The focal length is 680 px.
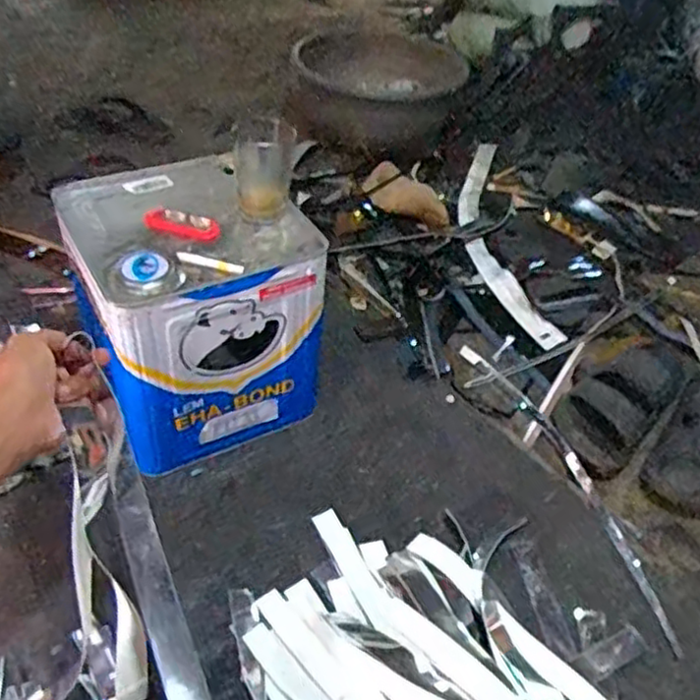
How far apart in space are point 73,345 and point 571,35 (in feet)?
4.646

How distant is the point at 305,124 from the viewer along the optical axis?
1343 millimetres

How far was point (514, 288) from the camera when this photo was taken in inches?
43.36

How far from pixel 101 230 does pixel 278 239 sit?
0.200m

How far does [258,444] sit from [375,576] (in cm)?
21.8

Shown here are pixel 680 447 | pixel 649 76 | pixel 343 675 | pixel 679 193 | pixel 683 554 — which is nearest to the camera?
pixel 343 675

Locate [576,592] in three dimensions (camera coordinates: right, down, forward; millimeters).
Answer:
(237, 254, 714)

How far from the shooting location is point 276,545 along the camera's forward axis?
0.747m

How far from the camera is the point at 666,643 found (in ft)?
2.234

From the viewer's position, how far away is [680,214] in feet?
4.335

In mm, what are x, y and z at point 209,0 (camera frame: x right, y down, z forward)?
(-405, -1010, 1971)

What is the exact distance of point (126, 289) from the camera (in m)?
0.651

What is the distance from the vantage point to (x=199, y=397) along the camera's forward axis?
0.751 meters

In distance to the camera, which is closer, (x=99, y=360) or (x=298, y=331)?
(x=99, y=360)

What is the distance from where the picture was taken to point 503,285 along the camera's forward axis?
110.5cm

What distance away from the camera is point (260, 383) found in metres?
0.785

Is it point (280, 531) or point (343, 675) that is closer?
point (343, 675)

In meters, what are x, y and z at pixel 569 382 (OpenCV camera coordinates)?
(0.304, 0.046, 0.945)

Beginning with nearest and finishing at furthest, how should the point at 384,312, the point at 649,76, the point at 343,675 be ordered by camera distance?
the point at 343,675, the point at 384,312, the point at 649,76

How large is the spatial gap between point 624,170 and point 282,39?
46.24 inches

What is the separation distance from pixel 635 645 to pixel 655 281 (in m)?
0.674

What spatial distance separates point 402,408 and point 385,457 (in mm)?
83

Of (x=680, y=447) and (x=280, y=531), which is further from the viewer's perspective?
(x=680, y=447)
